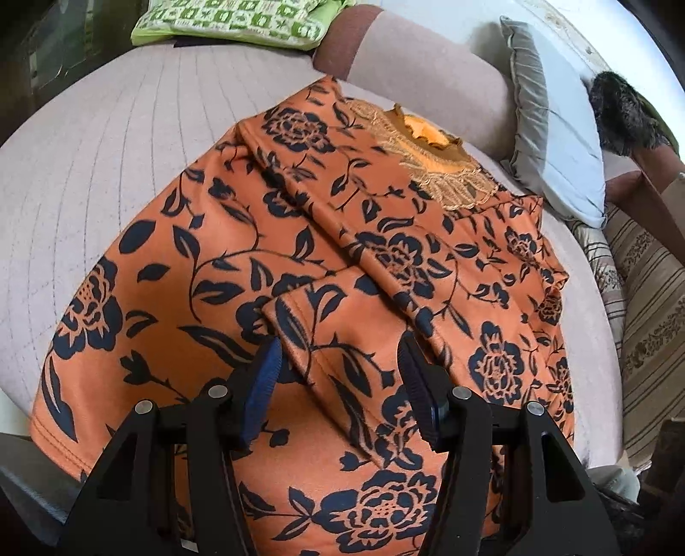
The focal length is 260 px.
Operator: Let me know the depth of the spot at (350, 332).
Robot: ~15.9 centimeters
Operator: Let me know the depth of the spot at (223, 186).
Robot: ~18.7 centimeters
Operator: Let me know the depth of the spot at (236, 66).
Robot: ~33.9 centimeters
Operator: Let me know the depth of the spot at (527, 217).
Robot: ~31.5 centimeters
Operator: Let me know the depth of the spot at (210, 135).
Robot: ~22.8 centimeters
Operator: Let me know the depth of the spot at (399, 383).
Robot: ~15.6 centimeters
